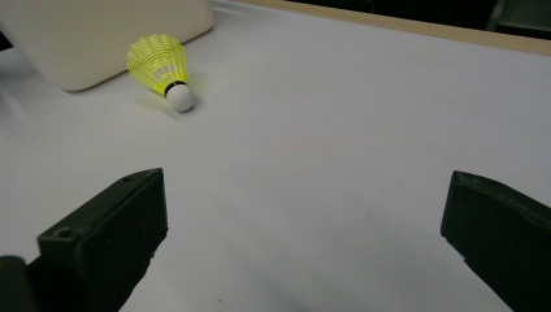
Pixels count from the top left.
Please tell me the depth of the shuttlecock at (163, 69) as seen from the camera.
approx. 287 millimeters
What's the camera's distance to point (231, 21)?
approx. 465 millimeters
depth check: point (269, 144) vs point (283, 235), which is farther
point (269, 144)
